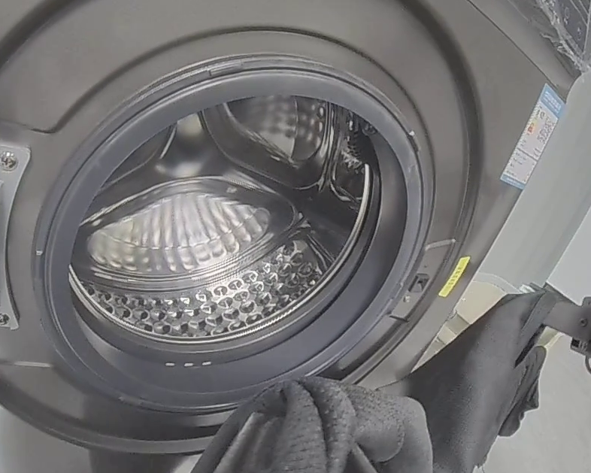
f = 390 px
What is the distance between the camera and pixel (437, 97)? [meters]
0.299m
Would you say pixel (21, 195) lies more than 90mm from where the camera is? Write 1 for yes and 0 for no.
1
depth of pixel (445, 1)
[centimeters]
24.2cm
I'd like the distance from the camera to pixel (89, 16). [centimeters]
16.6cm
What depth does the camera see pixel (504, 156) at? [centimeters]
37.2cm
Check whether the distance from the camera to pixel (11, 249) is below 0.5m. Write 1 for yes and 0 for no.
1
